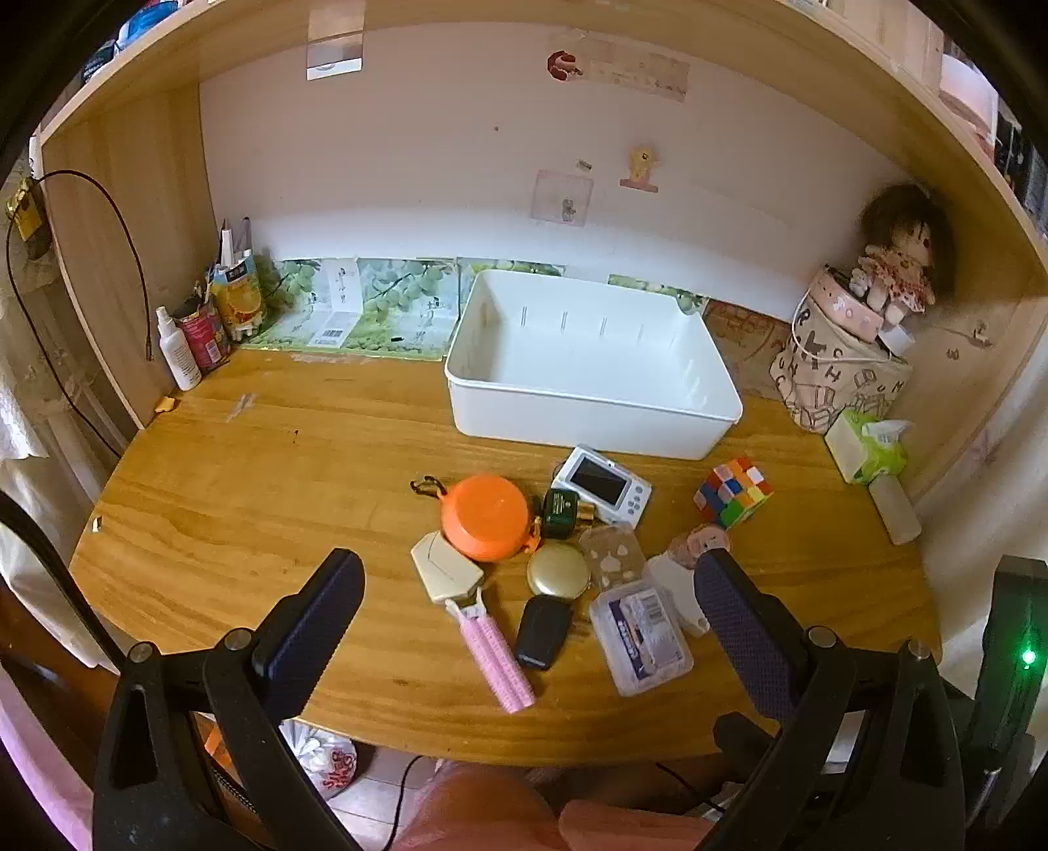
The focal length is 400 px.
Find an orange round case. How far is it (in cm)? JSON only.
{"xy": [485, 518], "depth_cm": 32.2}
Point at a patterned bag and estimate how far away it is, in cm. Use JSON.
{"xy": [824, 374], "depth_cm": 44.4}
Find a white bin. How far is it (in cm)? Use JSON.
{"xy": [562, 361], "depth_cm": 53.3}
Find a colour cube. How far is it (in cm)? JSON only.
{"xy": [733, 491], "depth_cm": 34.8}
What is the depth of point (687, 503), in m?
0.40
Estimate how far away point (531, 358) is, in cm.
53.1
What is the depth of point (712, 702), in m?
0.26
